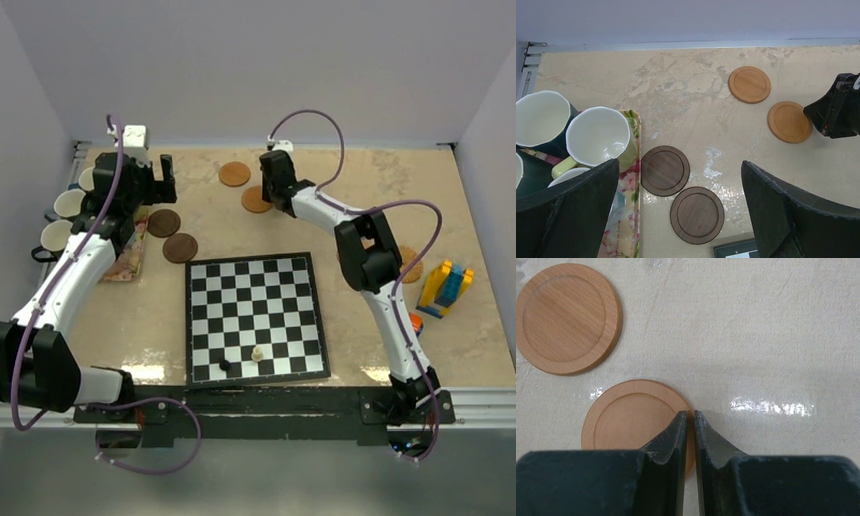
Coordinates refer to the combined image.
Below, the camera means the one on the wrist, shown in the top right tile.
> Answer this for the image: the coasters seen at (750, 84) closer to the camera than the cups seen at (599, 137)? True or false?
false
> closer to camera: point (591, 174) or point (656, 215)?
point (591, 174)
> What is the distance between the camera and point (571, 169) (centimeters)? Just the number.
24.8
